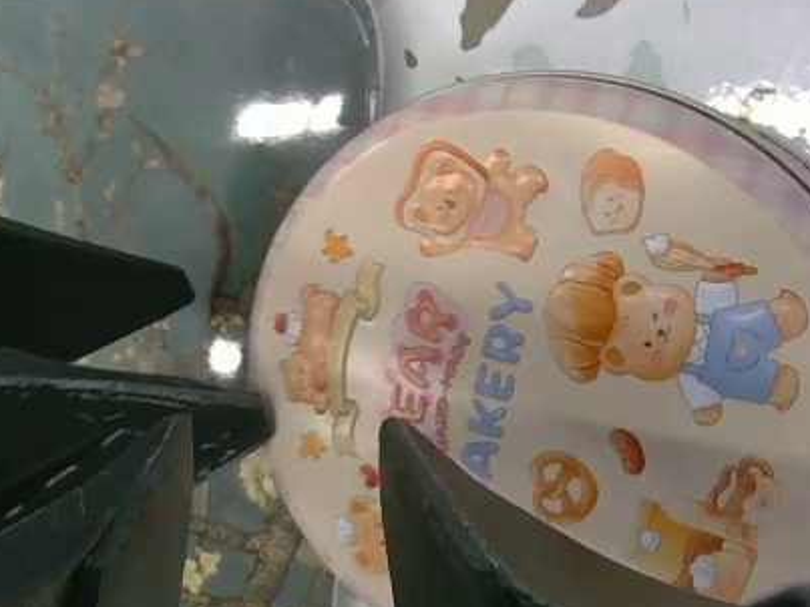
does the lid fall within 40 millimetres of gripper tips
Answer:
no
